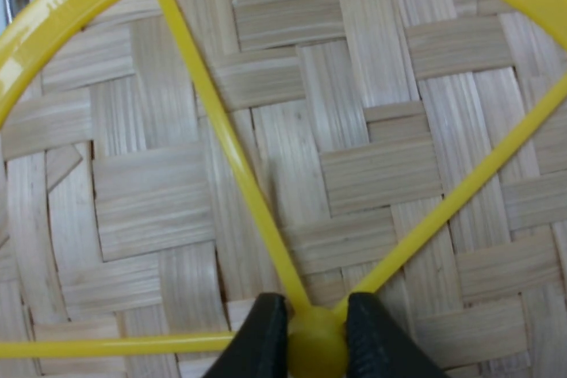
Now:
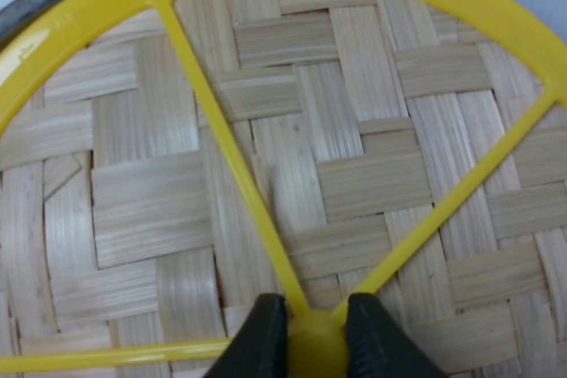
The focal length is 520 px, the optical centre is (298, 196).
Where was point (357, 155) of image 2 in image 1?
[363, 144]
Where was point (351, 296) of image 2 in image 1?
on the gripper
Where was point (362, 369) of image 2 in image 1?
on the gripper
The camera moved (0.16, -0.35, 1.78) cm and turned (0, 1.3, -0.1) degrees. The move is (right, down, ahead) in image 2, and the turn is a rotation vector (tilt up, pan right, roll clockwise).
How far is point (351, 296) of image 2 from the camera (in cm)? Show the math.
Match in image 1: it moves with the camera, so can't triangulate
Depth ~ 11.1 cm
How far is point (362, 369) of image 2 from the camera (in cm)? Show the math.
Match in image 1: it moves with the camera, so can't triangulate
Depth ~ 9.5 cm
